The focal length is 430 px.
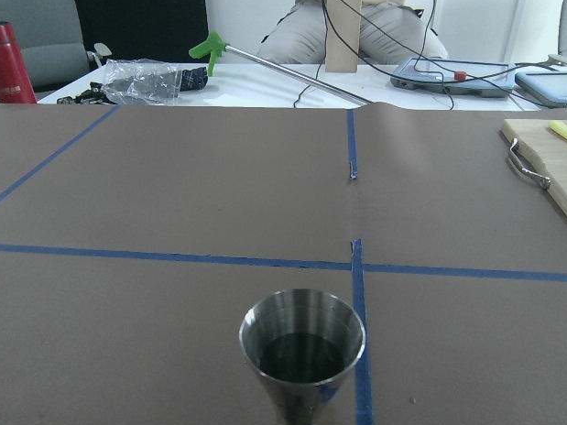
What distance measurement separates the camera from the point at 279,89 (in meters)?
1.142

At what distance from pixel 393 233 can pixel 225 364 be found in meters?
0.209

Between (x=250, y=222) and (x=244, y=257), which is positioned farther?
(x=250, y=222)

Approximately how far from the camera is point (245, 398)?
0.878 feet

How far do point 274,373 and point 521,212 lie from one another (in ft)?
1.167

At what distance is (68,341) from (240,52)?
99.1cm

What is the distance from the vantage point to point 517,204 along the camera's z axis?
1.474ft

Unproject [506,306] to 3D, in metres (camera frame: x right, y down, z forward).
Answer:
(0.172, 0.073, 0.328)

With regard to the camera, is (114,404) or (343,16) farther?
(343,16)

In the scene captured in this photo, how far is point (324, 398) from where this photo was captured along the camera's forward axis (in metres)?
0.168

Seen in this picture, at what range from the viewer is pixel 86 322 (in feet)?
1.069

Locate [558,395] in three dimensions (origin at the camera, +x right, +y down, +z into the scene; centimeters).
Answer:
(17.2, 11.4, 26.3)

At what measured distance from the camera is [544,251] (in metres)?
0.382

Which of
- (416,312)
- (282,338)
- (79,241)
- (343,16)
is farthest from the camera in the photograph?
(343,16)

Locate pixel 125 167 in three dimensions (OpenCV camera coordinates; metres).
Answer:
(-0.203, -0.058, 0.551)

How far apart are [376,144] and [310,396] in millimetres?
472

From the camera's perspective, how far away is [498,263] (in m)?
0.371

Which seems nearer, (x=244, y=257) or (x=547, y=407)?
(x=547, y=407)

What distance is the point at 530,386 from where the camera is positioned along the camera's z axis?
0.882 feet

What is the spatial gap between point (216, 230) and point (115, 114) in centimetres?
40.7

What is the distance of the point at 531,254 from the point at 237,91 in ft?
2.965

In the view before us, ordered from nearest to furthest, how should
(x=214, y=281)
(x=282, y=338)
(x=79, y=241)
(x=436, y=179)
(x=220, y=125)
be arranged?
(x=282, y=338), (x=214, y=281), (x=79, y=241), (x=436, y=179), (x=220, y=125)

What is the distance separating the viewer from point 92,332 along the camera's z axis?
0.318 m
